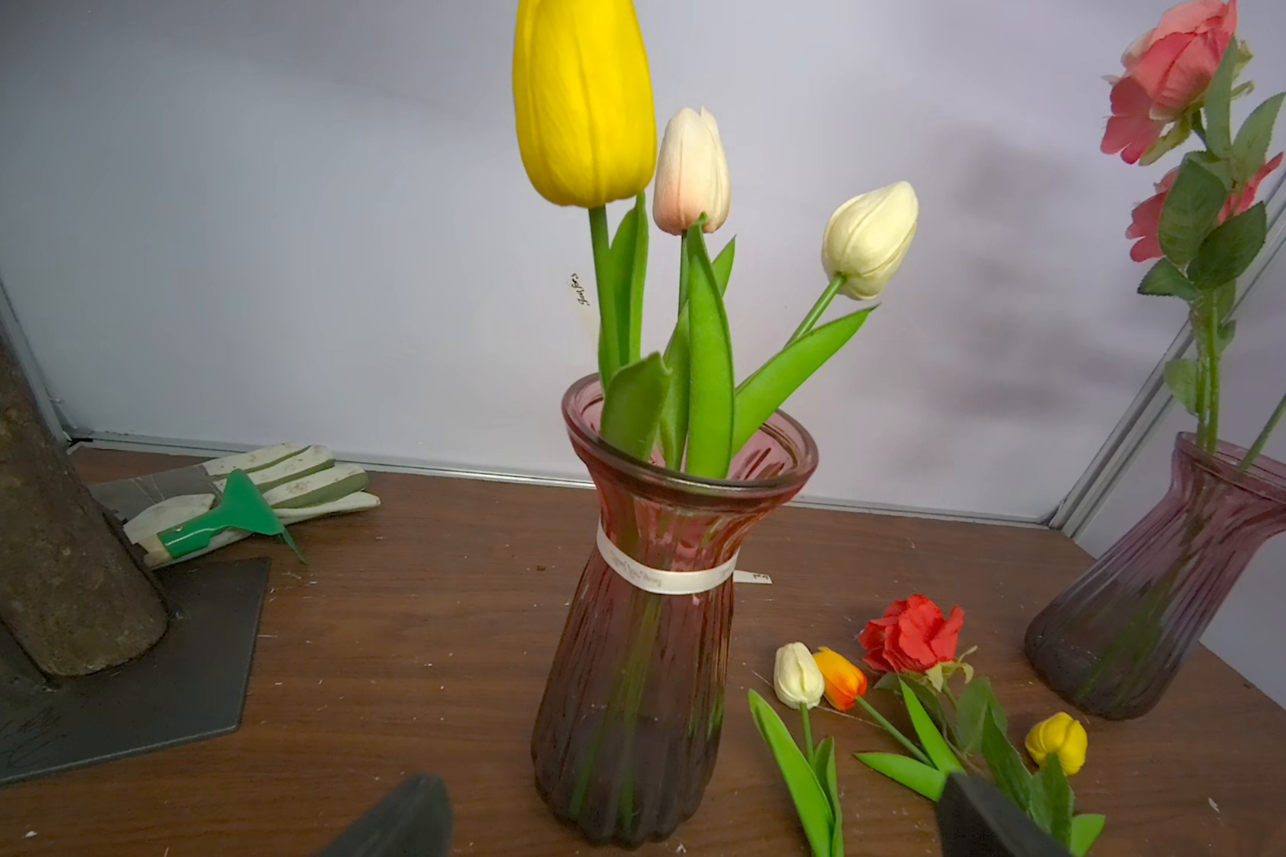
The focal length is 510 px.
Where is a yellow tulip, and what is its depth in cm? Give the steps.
Position in the image: (582, 74)
Opposite edges: (515, 107), (651, 96)
Size in pixels = sqrt((651 - 515)^2 + (107 - 96)^2) = 136 px
Actual size: about 3.3 cm
Depth = focal length * actual size / size in pixels = 510 * 3.3 / 136 = 12.4 cm
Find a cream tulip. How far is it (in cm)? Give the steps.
Position in the image: (871, 226)
Opposite edges: (831, 217), (905, 252)
Size in pixels = sqrt((905 - 831)^2 + (252 - 217)^2) = 82 px
Actual size: about 3.3 cm
Depth = focal length * actual size / size in pixels = 510 * 3.3 / 82 = 20.5 cm
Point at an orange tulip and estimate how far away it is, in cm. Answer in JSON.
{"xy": [846, 685], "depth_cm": 37.5}
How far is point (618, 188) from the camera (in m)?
0.133
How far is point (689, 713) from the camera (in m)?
0.234
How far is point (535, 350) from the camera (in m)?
0.506
